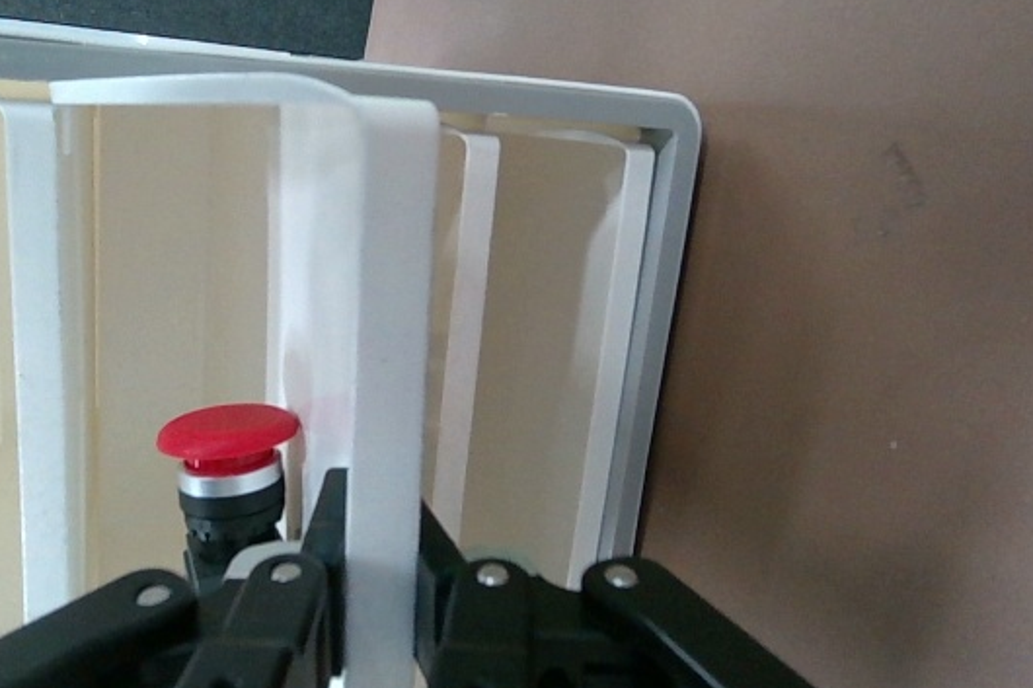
How much distance separates the camera from the red-capped button at pixel (217, 439)?
Answer:
20.7 cm
Planning a pinch grasp on the red-capped button at pixel (217, 439): how wide is it?
Answer:
3.7 cm
